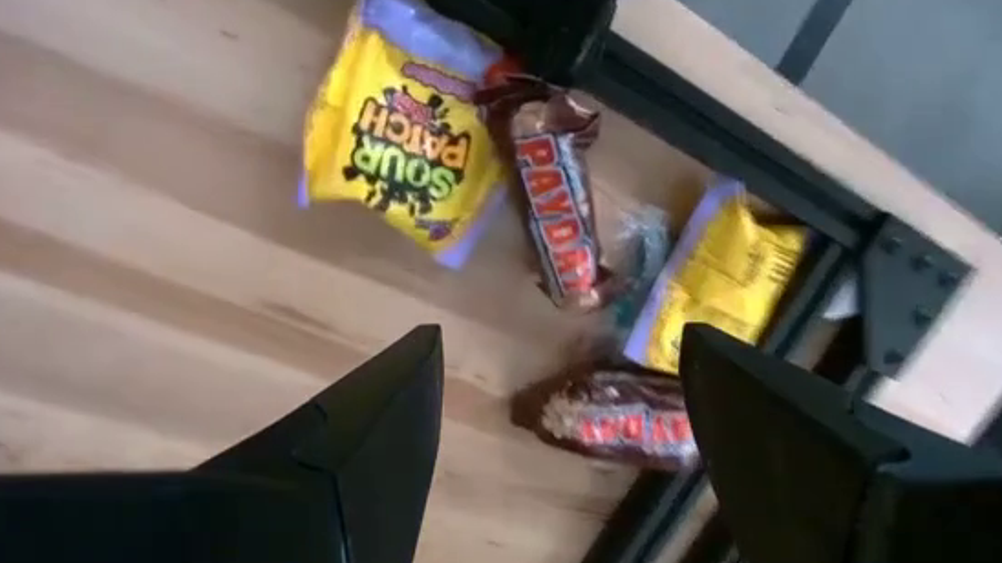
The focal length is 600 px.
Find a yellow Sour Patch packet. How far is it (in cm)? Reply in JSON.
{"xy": [399, 148], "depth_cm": 18.9}
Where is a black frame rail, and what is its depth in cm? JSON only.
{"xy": [545, 17], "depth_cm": 18.4}
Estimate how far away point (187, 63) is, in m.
0.183
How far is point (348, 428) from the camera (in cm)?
6.6
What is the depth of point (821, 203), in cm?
23.7
